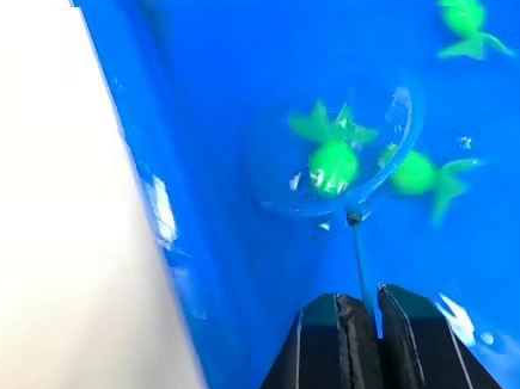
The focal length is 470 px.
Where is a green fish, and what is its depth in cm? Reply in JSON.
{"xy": [334, 165], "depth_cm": 17.0}
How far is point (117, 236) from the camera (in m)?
0.181
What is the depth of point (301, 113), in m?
0.179
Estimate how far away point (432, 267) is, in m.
0.170
